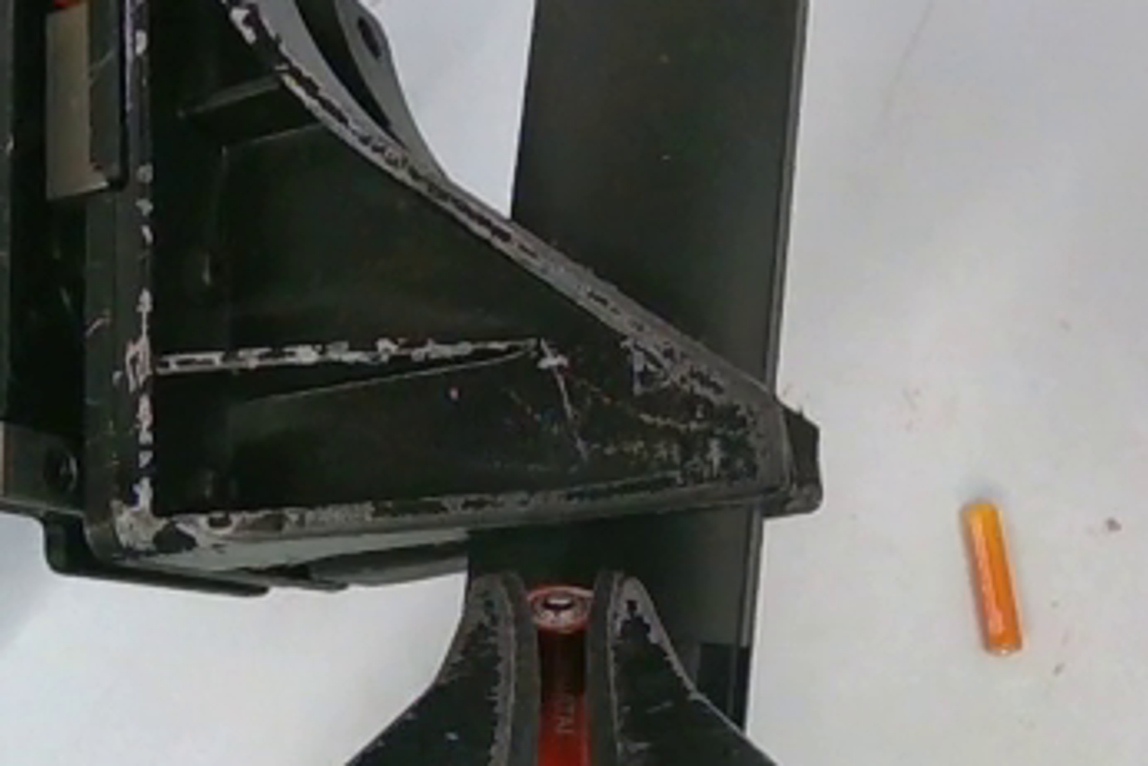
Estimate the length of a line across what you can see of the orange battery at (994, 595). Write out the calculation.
Actual size ≈ 4.4 cm
Edge pixels: (979, 501), (1004, 651)
Apparent size = √((1004 - 979)² + (651 - 501)²) = 152 px
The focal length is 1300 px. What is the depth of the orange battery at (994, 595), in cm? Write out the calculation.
Distance from the camera = focal length · actual size / apparent size = 1300 · 4.4 / 152 = 37.6 cm
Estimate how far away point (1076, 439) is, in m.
0.384
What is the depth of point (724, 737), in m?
0.098
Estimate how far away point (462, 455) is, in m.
0.165
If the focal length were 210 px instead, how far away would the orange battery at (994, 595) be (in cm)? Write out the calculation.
Distance from the camera = focal length · actual size / apparent size = 210 · 4.4 / 152 = 6.1 cm
